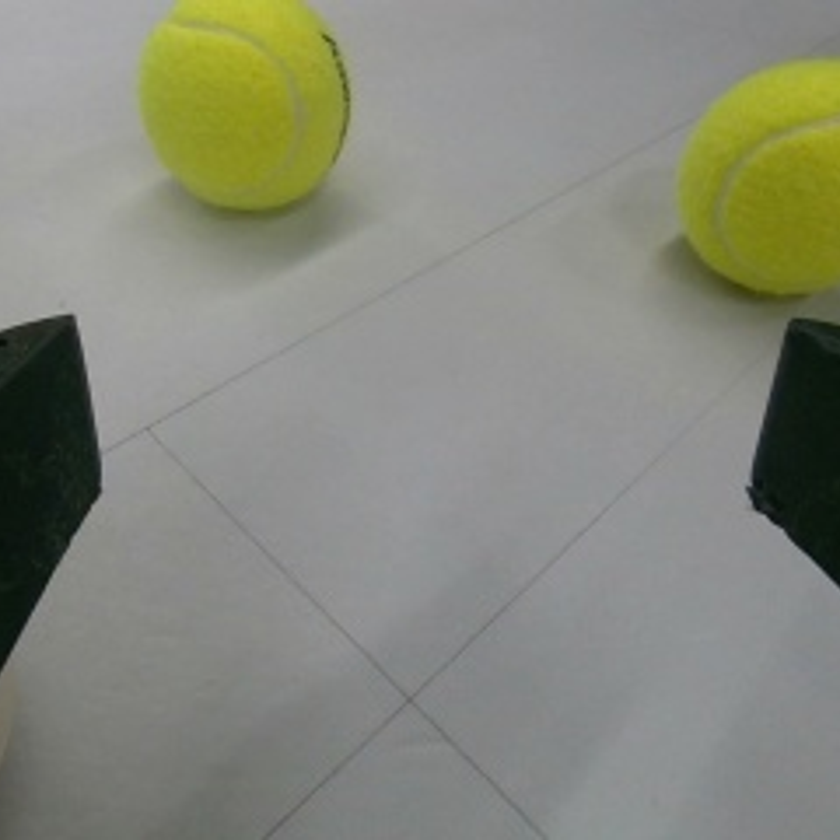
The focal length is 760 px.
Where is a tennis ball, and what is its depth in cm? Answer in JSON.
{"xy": [803, 173], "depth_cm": 20.2}
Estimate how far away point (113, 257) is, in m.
0.23
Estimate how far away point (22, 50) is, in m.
0.32
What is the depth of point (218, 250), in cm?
23.7
